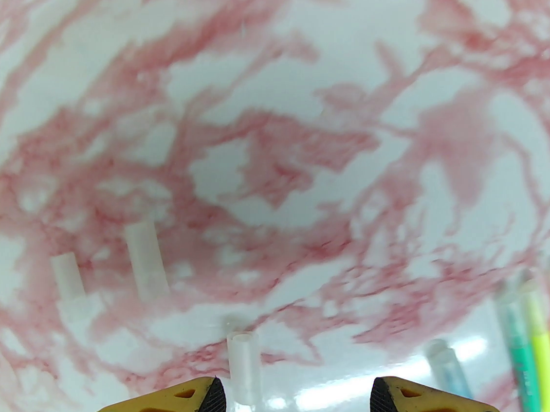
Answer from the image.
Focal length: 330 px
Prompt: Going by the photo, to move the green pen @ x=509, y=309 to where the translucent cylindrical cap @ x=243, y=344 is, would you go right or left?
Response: left

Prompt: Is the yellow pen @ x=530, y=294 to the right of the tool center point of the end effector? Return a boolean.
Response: true

